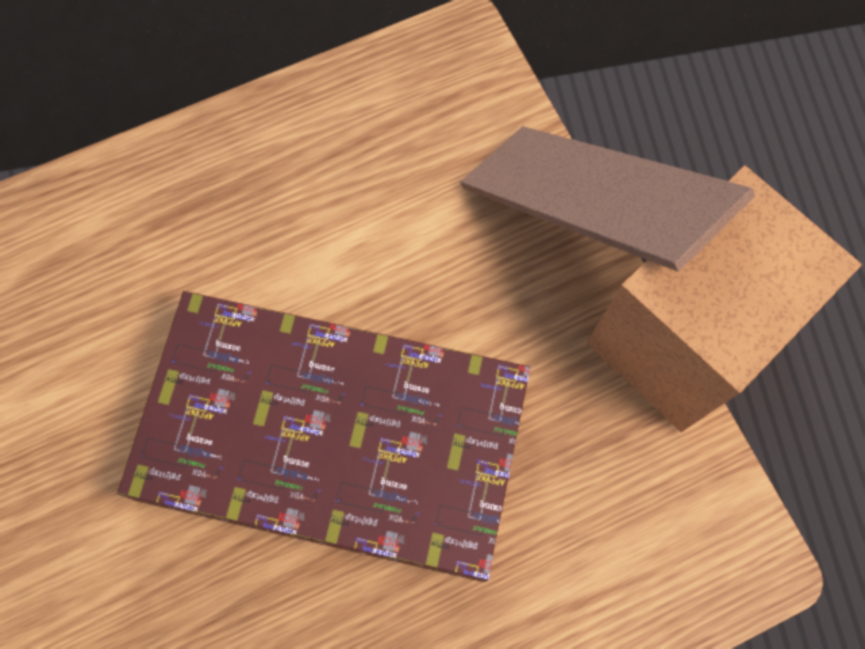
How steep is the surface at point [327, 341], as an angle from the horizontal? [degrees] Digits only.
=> 0
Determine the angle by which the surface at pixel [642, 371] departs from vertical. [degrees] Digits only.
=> 0
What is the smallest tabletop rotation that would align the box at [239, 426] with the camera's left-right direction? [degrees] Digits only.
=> 13
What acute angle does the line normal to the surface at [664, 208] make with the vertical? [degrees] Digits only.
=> 40
